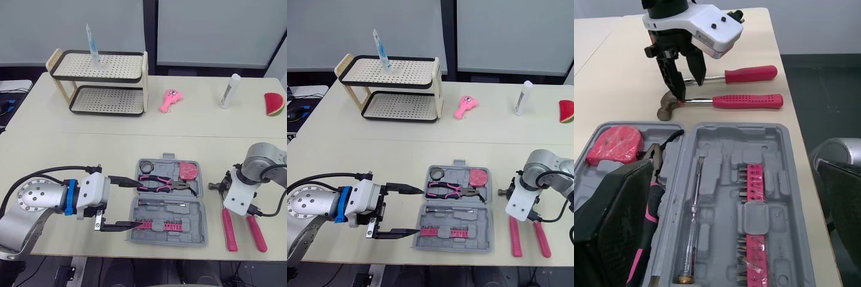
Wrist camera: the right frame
How much further from the lens than the thin screwdriver at [692, 210] is the pink-handled hammer at [748, 100]? A rough figure will do.
approx. 114 millimeters
In the actual world, the pink bit strip at [755, 251] is how far from the thin screwdriver at [692, 210]? A rough figure will do.
approx. 70 millimeters
Seen from the camera, which is farther off, pixel [739, 16] or pixel [769, 179]?
pixel [739, 16]
